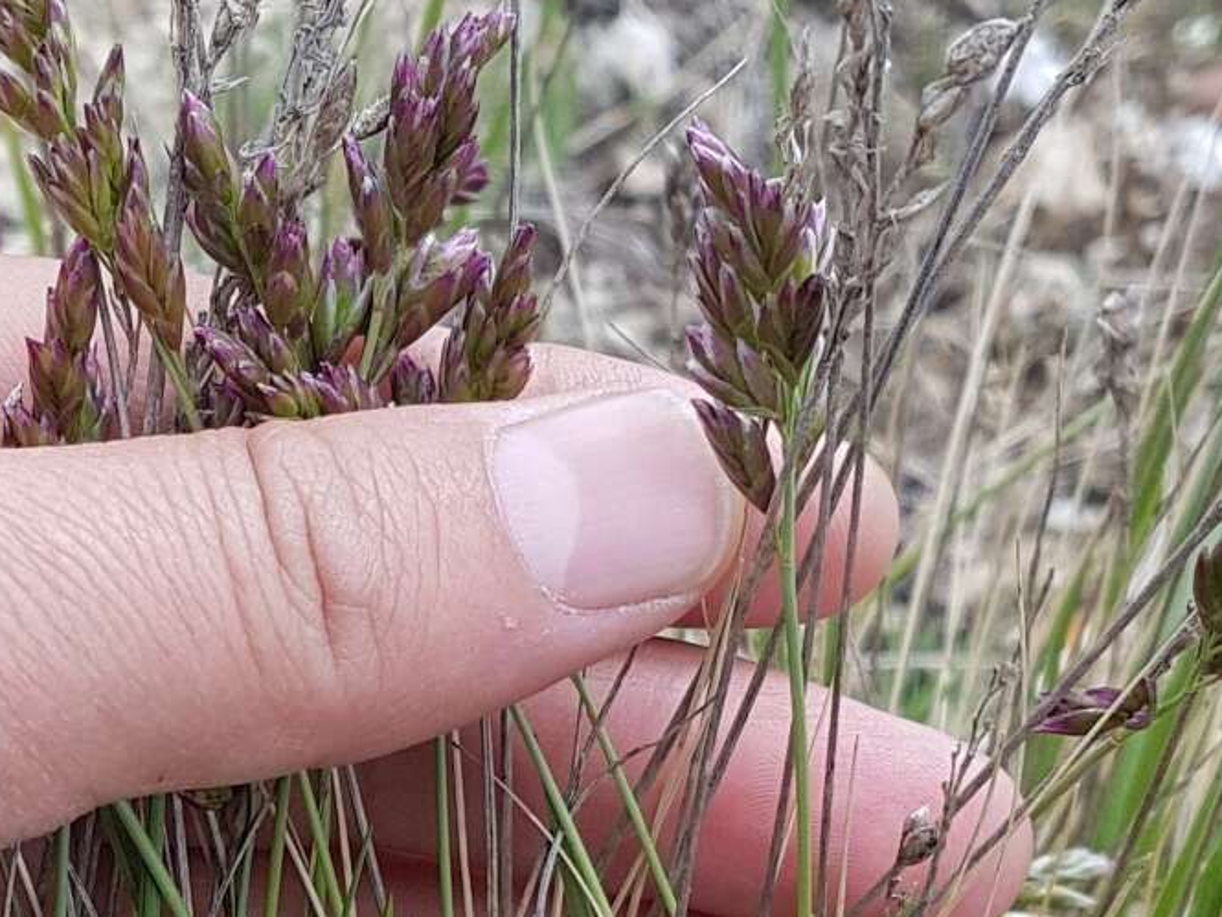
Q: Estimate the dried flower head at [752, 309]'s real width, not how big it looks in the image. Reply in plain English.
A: About 1.0 cm across.
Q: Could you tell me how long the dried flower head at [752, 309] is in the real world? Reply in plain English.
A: 3.0 cm.
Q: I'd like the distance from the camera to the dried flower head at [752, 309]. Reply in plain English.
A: Around 28.3 cm.
